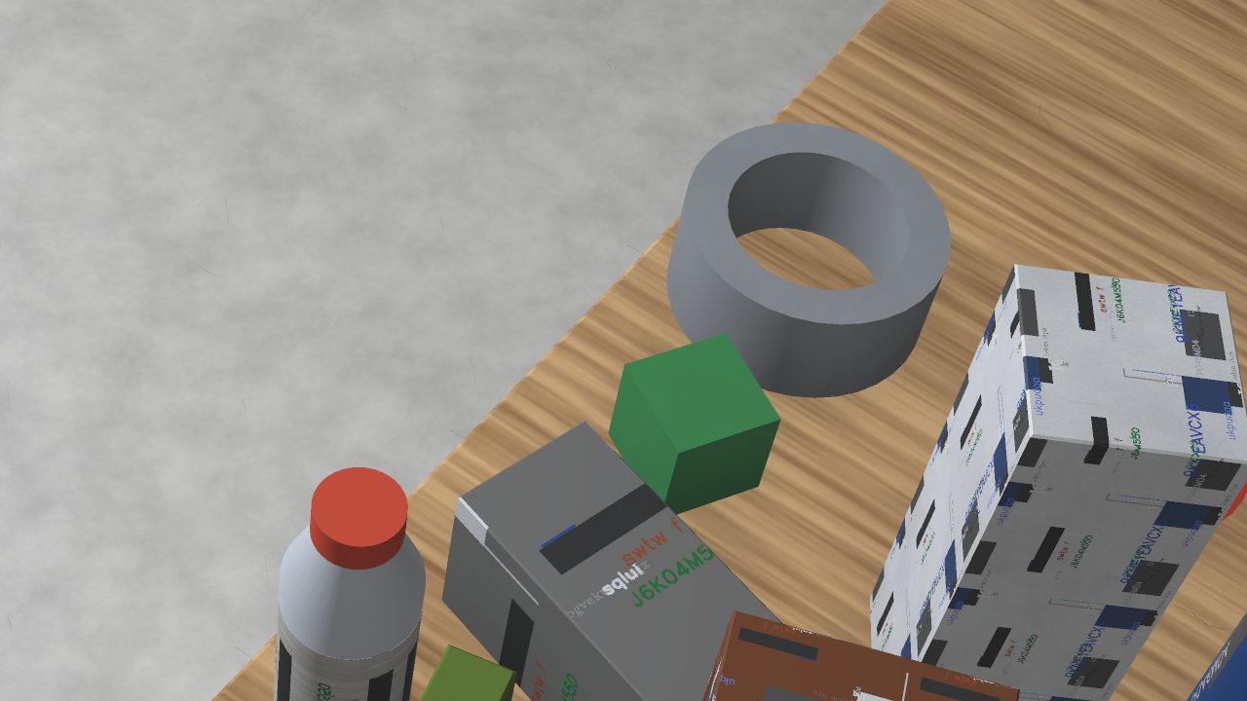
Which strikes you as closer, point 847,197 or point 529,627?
point 529,627

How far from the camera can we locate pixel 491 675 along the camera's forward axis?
77.7 cm

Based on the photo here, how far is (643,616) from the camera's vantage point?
0.752 m

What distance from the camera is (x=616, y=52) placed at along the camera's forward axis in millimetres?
2207

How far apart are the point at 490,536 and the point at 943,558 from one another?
15.5cm

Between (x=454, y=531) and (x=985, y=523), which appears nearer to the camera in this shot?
(x=985, y=523)

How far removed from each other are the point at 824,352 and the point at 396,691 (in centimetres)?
24.0

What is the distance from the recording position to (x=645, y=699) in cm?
73.2

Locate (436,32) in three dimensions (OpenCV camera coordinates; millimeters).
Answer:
(-184, -314, 2187)

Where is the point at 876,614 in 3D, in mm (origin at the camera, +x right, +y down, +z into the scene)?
(96, 100, 837)

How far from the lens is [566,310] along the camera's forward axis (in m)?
1.988

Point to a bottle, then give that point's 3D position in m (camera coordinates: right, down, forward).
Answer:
[350, 596], at (-0.086, 0.077, 0.696)

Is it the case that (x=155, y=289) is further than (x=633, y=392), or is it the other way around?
(x=155, y=289)

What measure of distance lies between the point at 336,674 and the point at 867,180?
33.9 centimetres

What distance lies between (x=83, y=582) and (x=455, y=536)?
1026 mm

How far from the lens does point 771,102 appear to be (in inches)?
86.39

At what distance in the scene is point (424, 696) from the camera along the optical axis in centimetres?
76.8

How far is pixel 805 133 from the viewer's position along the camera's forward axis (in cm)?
93.9
